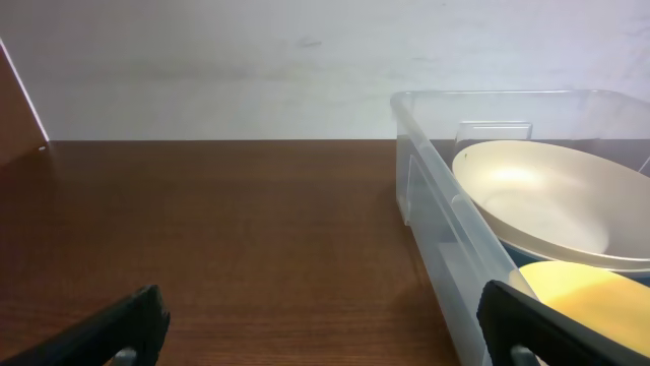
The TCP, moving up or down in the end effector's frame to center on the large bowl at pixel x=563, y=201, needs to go 11.2 cm down.
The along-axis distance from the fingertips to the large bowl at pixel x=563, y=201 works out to 26.0 cm.
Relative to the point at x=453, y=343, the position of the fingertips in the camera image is higher.
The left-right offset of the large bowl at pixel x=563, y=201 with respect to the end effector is 27.4 cm to the right.
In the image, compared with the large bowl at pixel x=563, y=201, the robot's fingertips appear lower.
